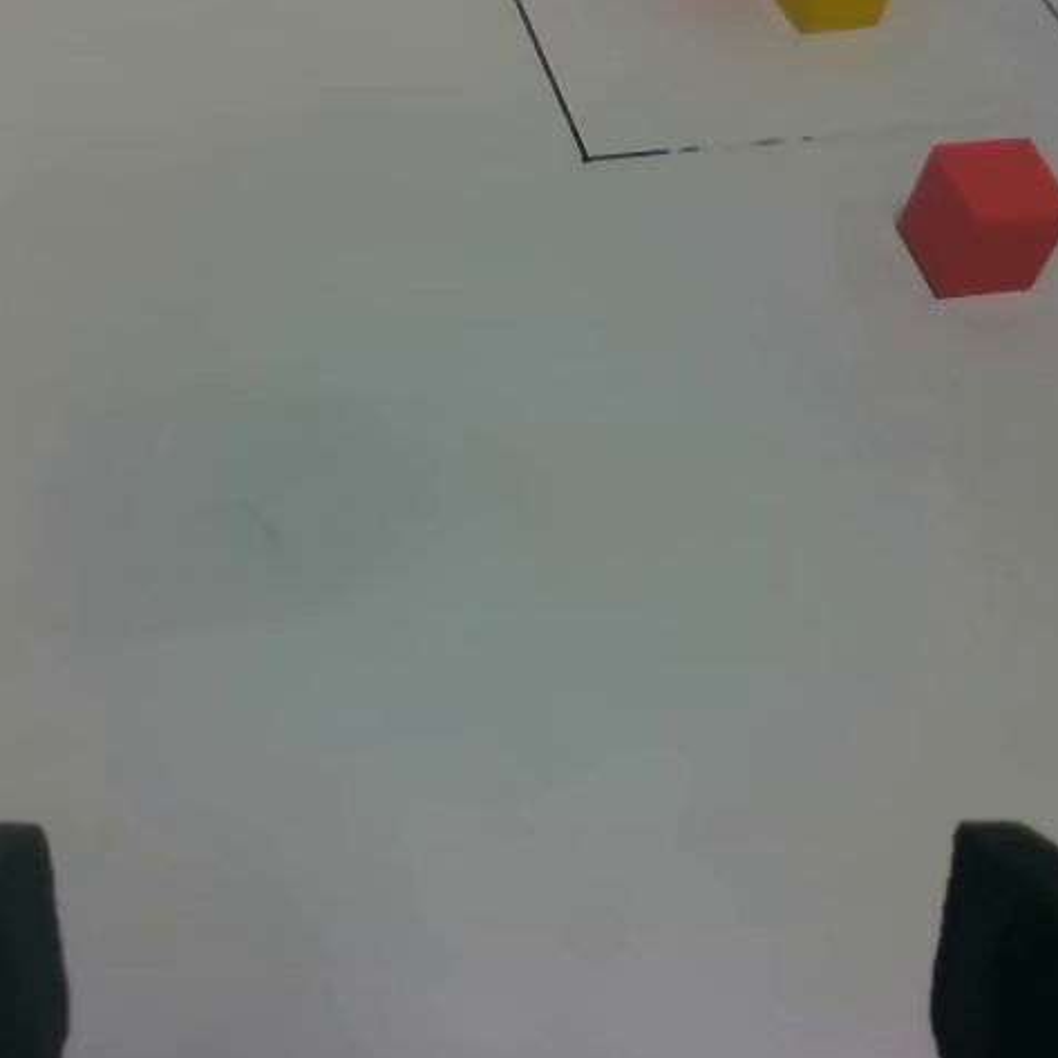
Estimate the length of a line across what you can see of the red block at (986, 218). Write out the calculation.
Actual span ≈ 5.1 cm
Edge pixels: (981, 141), (992, 291)
Apparent span = √((992 − 981)² + (291 − 141)²) = 150 px
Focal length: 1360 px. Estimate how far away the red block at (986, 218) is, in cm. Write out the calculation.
Distance = focal length × actual span / apparent span = 1360 × 5.1 / 150 = 46.2 cm
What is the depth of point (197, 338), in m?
0.446
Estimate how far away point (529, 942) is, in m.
0.339
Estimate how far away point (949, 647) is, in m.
0.397
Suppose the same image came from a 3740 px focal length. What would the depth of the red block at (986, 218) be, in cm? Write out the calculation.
Distance = focal length × actual span / apparent span = 3740 × 5.1 / 150 = 127.2 cm
